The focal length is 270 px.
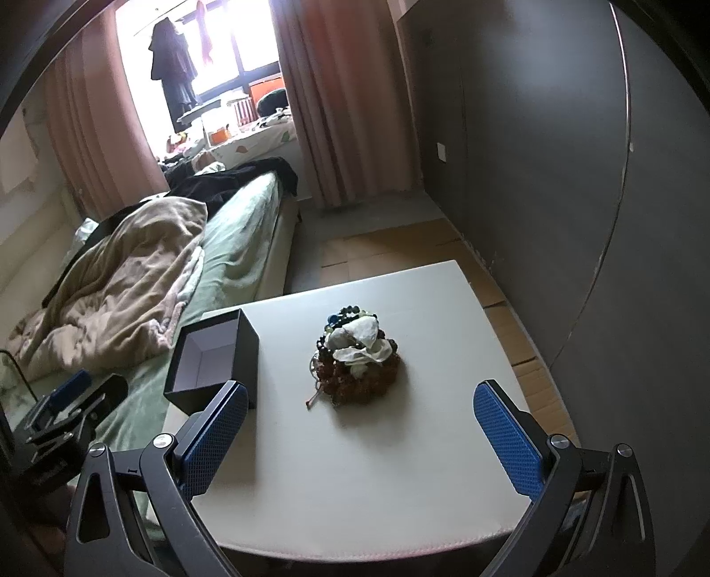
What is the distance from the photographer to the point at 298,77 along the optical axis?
1.038 m

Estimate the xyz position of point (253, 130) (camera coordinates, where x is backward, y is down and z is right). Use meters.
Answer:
(-1.449, -1.161, -0.696)

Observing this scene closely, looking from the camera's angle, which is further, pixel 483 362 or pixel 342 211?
pixel 342 211

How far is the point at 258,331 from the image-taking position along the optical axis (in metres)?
0.374

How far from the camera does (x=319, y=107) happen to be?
3.893ft

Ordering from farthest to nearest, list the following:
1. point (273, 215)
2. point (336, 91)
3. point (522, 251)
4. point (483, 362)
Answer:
point (336, 91), point (273, 215), point (522, 251), point (483, 362)

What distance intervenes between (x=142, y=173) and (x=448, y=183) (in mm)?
1892

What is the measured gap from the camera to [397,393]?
267mm

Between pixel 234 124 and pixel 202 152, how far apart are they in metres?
0.694

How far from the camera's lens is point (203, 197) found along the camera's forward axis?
0.933 meters

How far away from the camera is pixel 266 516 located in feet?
0.617

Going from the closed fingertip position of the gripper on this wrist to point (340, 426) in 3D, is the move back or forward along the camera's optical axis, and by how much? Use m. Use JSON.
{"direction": "forward", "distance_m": 0.123}

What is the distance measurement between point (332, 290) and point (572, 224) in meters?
0.544

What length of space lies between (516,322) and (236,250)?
87.4 cm

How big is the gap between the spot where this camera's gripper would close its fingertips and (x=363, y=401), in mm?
151

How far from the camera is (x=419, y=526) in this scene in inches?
6.56

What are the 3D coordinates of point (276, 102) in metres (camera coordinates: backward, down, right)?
(-1.332, -1.292, -0.524)

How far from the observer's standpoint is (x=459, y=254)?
3.619 feet

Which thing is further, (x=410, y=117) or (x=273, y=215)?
(x=410, y=117)

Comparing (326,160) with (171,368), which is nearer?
(171,368)

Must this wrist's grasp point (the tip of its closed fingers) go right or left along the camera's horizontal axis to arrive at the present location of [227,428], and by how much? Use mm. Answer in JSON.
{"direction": "left", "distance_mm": 49}

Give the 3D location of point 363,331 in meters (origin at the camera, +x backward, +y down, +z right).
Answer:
(-0.283, 0.027, 0.005)

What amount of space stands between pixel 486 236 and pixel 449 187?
0.388m

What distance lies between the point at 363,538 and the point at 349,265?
110.4 centimetres

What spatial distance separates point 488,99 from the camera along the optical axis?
0.595 metres

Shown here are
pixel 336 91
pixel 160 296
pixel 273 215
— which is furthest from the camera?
pixel 336 91

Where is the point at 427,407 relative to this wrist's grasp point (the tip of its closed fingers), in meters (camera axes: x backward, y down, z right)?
(-0.119, 0.063, 0.066)
